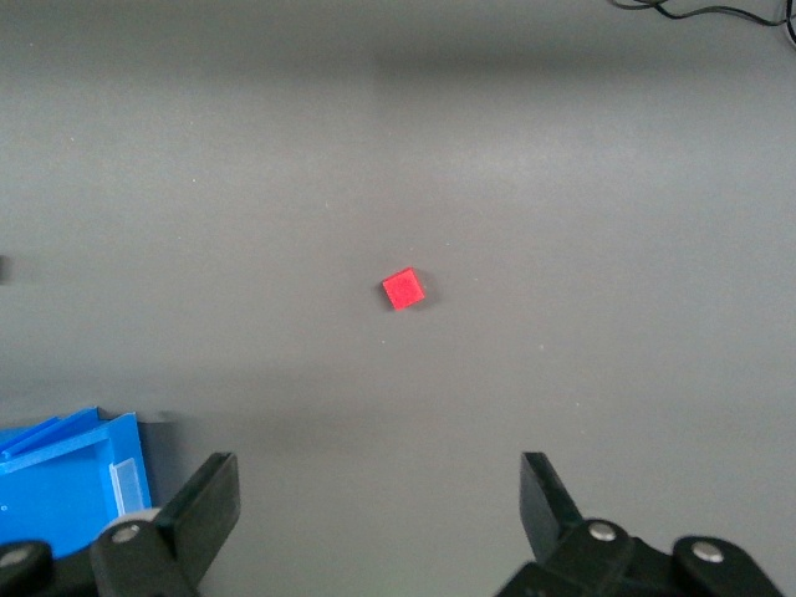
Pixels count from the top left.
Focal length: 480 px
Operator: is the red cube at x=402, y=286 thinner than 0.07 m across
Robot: Yes
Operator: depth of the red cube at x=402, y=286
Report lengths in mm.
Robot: Close to 543 mm.
